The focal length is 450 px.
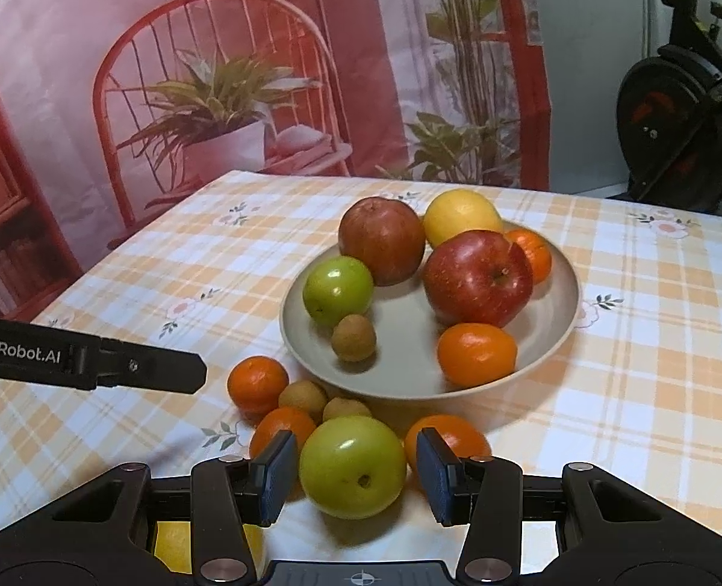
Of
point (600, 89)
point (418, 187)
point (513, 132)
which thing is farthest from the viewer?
point (600, 89)

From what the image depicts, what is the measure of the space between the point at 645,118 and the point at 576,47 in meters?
0.304

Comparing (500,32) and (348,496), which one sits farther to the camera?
(500,32)

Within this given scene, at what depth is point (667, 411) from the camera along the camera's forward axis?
19.4cm

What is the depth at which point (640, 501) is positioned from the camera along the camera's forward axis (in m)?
0.066

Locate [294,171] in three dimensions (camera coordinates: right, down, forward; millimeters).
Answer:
(-118, -216, 772)

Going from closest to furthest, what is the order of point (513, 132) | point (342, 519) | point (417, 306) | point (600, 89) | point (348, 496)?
point (348, 496)
point (342, 519)
point (417, 306)
point (513, 132)
point (600, 89)

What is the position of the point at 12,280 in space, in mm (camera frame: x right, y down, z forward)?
(-605, -38, 608)

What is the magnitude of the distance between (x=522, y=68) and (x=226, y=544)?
1017mm

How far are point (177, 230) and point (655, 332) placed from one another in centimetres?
52.4

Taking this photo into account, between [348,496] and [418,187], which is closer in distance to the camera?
[348,496]

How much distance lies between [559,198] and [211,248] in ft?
1.196

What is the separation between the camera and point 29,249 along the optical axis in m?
0.608

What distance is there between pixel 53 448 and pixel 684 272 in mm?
500

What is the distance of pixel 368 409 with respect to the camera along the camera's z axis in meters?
0.224

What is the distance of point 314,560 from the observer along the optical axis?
0.178 meters

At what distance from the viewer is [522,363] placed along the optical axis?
24.0 centimetres

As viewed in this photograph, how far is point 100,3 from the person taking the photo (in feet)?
1.617

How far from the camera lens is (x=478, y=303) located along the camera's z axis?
23.9cm

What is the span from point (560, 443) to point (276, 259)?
298mm

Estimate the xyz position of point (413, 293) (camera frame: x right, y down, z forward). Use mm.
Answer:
(37, 0, 318)

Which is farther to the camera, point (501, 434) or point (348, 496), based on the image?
point (501, 434)

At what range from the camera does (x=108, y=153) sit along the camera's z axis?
0.619 meters
